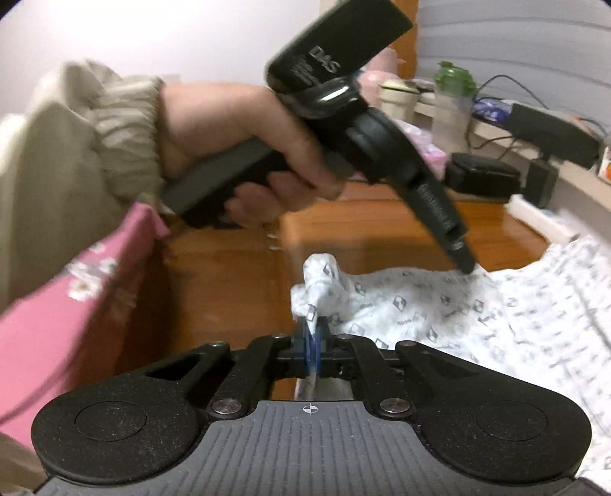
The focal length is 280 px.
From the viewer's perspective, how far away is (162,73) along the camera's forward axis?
3.775ft

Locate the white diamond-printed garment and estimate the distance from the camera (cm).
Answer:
(458,305), 18.6 cm

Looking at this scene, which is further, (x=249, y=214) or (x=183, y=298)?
(x=183, y=298)

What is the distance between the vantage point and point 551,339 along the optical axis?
6.26 inches

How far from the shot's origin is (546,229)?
300 millimetres

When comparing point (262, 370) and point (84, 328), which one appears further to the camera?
point (84, 328)

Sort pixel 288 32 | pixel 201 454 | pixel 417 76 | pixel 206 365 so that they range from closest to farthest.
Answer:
pixel 201 454
pixel 206 365
pixel 417 76
pixel 288 32

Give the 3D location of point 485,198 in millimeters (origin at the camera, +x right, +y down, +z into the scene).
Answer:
(276, -91, 394)

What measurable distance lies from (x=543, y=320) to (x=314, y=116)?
0.228m

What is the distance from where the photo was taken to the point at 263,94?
0.418 feet

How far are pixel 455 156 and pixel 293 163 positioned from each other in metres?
0.374

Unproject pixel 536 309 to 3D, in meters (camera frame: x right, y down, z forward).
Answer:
(0.188, 0.045, 0.185)

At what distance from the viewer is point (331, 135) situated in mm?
128

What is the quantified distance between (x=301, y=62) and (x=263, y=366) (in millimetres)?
127

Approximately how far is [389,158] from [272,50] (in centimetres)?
148.9

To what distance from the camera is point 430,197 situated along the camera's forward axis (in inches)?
5.07

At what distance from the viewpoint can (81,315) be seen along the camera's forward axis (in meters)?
0.526

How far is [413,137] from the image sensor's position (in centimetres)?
38.4
